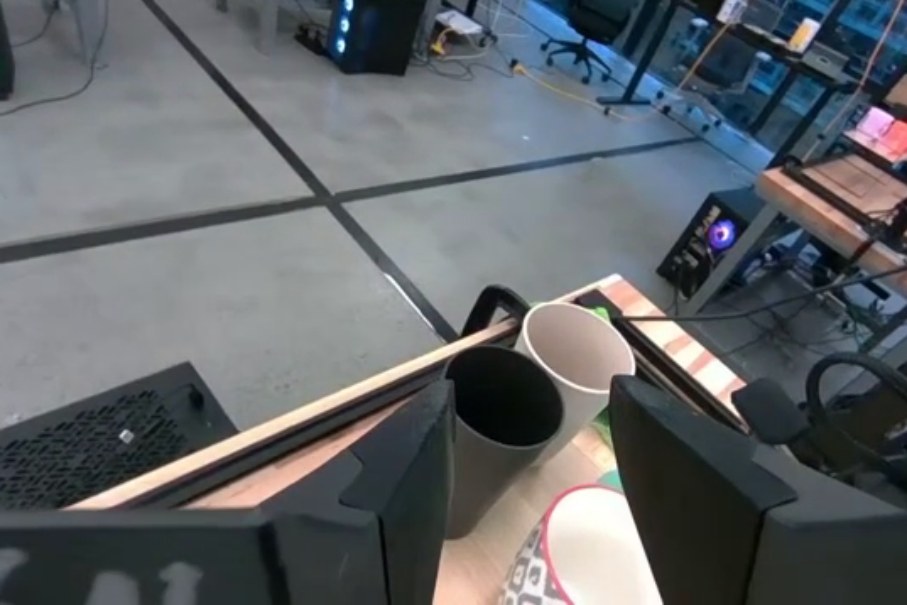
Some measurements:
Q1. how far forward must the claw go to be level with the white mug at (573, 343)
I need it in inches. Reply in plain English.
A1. The fingertips would draw even with the white mug at (573, 343) after a forward move of 11.5 in.

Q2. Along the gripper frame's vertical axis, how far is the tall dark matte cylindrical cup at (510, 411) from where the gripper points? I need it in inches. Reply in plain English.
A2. The TCP, moving up or down in the end effector's frame to center on the tall dark matte cylindrical cup at (510, 411), needs to go 5.2 in down.

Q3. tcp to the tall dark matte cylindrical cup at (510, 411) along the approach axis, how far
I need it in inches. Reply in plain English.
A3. In the pointing direction, the distance still to close between the jaws and the tall dark matte cylindrical cup at (510, 411) is 8.6 in.

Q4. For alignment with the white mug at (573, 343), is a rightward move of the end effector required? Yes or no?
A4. Yes.

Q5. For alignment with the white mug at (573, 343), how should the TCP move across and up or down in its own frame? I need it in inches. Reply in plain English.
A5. The sideways and vertical offset from the gripper's axis to the white mug at (573, 343) is 2.4 in right and 4.6 in down.

